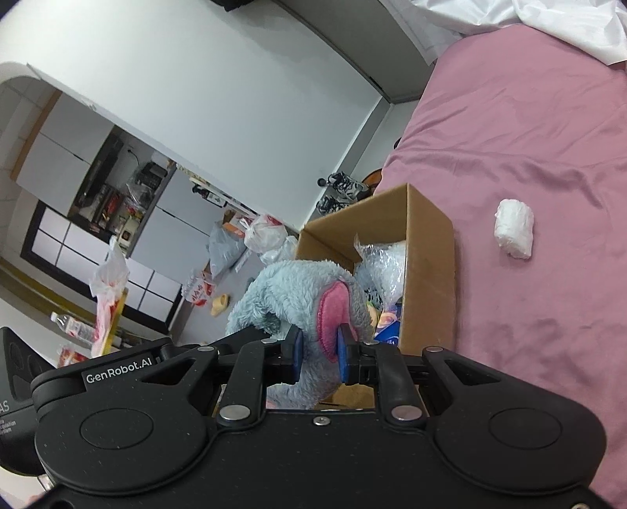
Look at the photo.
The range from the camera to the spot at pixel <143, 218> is 204 cm.
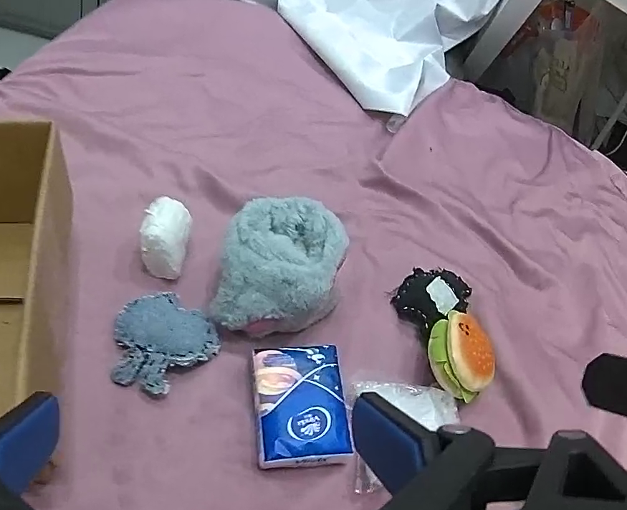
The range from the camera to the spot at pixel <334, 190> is 45 cm.
